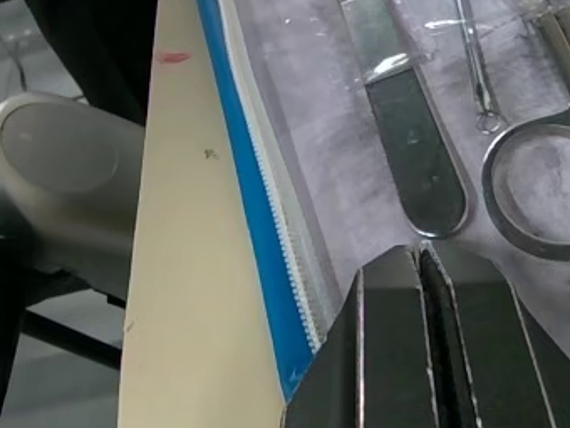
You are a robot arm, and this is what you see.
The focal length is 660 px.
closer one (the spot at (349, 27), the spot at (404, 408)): the spot at (404, 408)
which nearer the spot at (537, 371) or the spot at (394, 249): the spot at (537, 371)
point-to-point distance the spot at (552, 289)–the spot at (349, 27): 73 mm
